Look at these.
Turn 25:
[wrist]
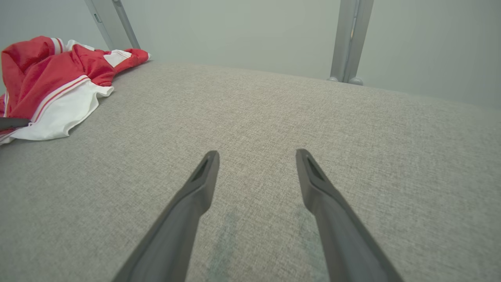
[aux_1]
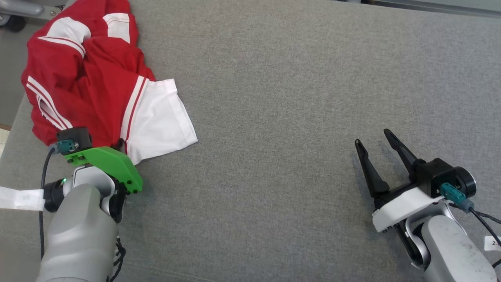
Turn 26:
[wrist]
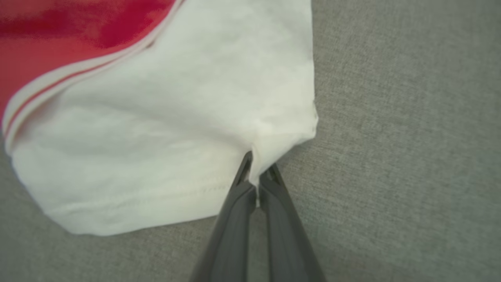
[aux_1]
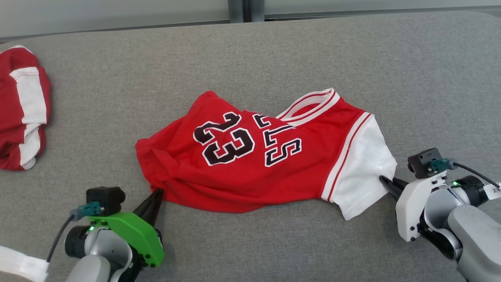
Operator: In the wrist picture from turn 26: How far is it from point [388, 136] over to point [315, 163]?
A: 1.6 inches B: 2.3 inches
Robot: A
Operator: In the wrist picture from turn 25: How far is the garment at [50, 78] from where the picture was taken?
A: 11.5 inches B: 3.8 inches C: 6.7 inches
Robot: A
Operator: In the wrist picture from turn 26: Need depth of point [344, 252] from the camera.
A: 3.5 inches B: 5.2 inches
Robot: A
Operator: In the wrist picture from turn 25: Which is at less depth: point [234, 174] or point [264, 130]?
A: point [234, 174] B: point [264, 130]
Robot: A
